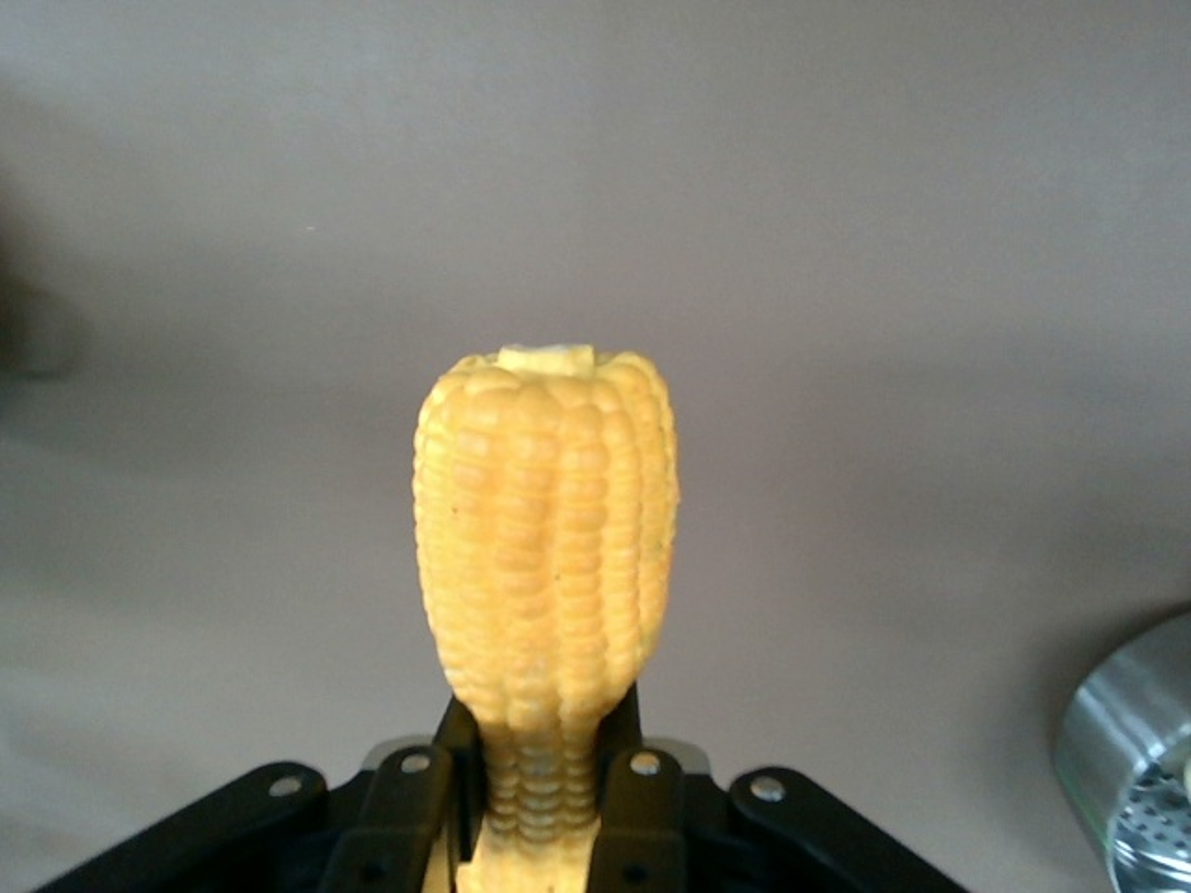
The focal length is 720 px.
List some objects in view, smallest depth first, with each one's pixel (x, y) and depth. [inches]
silver metal strainer: [1123, 745]; 17.1 in
dark blurry object: [41, 335]; 20.7 in

